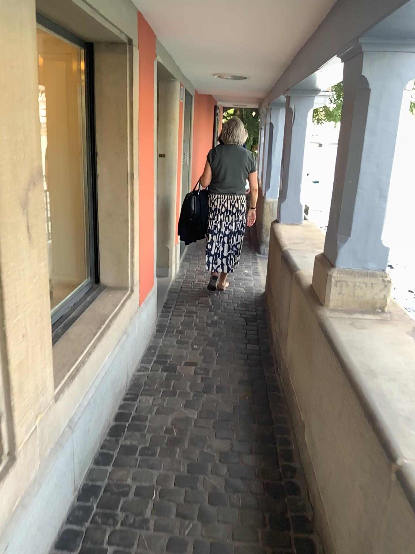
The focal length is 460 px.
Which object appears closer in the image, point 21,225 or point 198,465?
point 21,225

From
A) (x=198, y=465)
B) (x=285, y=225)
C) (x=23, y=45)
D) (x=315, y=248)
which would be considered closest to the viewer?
(x=23, y=45)

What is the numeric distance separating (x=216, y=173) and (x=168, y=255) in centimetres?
88

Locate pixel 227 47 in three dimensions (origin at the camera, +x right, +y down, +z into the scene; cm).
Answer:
(15, -161, 332)

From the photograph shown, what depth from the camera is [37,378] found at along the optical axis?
1462mm

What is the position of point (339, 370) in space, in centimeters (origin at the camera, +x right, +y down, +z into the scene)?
(47, 35, 162)

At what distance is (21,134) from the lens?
1.24 metres

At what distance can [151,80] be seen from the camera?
9.61ft

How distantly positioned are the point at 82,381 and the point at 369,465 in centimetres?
118

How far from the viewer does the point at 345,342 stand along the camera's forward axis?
5.77 ft

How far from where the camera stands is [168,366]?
9.90ft

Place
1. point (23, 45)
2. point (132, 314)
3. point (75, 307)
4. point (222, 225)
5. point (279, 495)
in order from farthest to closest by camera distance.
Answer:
point (222, 225) > point (132, 314) > point (75, 307) > point (279, 495) > point (23, 45)

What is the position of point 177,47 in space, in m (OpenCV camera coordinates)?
(-0.22, -1.65, 3.41)

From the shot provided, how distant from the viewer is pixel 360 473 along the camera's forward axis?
135 centimetres

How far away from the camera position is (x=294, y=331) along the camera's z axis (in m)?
2.61

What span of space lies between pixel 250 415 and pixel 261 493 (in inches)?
22.9

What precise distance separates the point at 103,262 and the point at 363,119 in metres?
1.62

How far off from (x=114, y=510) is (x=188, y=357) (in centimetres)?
140

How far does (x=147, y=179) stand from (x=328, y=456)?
6.68 ft

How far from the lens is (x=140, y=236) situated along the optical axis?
3023 millimetres

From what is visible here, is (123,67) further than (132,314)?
No

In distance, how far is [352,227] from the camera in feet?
6.72

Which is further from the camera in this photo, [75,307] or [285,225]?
[285,225]
